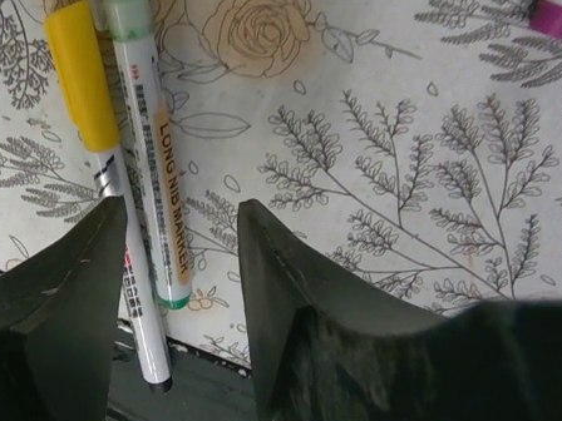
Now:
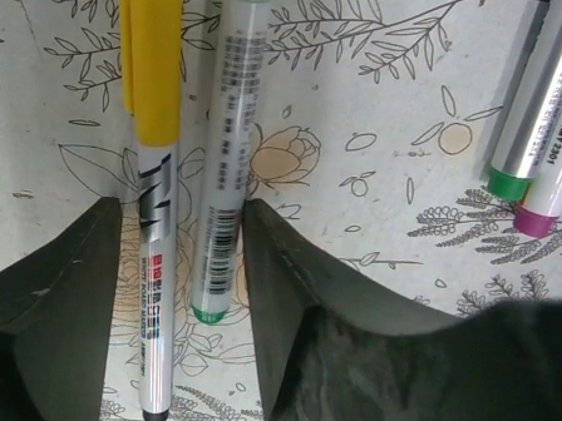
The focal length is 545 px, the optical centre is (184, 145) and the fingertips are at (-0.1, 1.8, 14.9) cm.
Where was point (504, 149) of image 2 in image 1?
out of view
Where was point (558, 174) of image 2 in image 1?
out of view
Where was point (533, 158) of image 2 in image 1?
out of view
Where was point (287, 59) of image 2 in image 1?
out of view
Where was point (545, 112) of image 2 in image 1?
out of view
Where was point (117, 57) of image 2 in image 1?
out of view
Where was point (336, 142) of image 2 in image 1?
out of view
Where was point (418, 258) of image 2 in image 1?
[417, 51]
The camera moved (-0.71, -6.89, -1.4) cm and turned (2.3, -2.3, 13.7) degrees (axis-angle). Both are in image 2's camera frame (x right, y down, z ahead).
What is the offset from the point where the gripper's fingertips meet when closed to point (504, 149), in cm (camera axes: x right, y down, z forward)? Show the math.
Match in image 1: out of view, so can't triangulate
Depth by eye ≈ 14.0 cm
Right of the camera = (x - centre x) * depth / focal length = (504 - 184) * 14.0 / 545 = 8.2 cm
Down from the camera = (y - centre y) * depth / focal length = (149 - 145) * 14.0 / 545 = 0.1 cm
Offset = (right, down, depth) - fingertips = (8.2, 0.1, 14.0) - (-0.1, 1.8, 14.9) = (8.3, -1.7, -0.9) cm
Between the fingers? no
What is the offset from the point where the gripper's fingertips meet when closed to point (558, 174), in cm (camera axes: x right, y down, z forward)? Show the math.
Match in image 1: out of view, so can't triangulate
Depth by eye ≈ 13.9 cm
Right of the camera ≈ 9.7 cm
Down from the camera ≈ 0.8 cm
Offset = (right, down, depth) - fingertips = (9.7, 0.8, 13.9) - (-0.1, 1.8, 14.9) = (9.8, -1.0, -1.0) cm
Between the fingers? no
